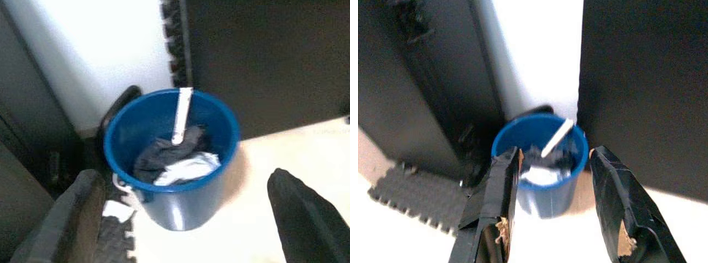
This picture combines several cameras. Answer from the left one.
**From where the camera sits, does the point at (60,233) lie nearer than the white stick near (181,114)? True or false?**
true

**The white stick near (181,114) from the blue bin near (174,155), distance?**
110 mm

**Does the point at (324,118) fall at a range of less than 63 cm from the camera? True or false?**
false

